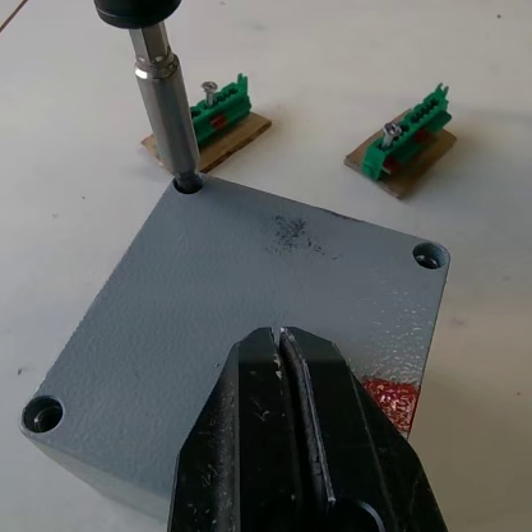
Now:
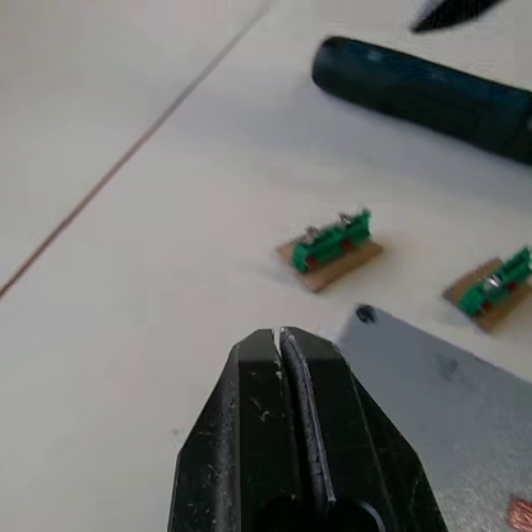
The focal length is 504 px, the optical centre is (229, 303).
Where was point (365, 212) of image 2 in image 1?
[242, 79]
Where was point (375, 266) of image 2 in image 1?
[263, 142]
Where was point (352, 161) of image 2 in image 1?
[237, 29]
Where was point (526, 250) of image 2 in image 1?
[439, 90]
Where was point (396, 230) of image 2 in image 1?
[285, 96]
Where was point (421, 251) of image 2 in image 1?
[319, 117]
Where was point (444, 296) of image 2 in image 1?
[346, 163]
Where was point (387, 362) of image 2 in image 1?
[209, 237]
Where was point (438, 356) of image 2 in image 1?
[278, 219]
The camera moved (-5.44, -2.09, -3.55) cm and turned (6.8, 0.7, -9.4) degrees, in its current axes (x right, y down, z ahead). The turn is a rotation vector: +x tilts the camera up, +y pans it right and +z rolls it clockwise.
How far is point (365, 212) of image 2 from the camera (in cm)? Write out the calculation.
In image 1: (242, 79)
Lens distortion: small
Without the rotation = (242, 79) rotated by (-6.8, -0.7, 9.4) degrees = (265, 152)
Parallax in x = 265 - 365 = -100 px
Pixels from centre = 265 - 229 = 36 px
Depth = (focal length * move right - pixels from centre * move ahead) / parallax = (504 * (-5.44) - 36 * (-3.55)) / (-100) = (-2741.76 - (-127.8)) / (-100) = -2613.96 / (-100) = 26.1 cm
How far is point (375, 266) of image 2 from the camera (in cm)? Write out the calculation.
In image 1: (263, 142)
Lens distortion: small
Without the rotation = (263, 142) rotated by (-6.8, -0.7, 9.4) degrees = (276, 213)
Parallax in x = 276 - 375 = -99 px
Pixels from centre = 276 - 229 = 47 px
Depth = (focal length * move right - pixels from centre * move ahead) / parallax = (504 * (-5.44) - 47 * (-3.55)) / (-99) = (-2741.76 - (-166.85)) / (-99) = -2574.91 / (-99) = 26.0 cm
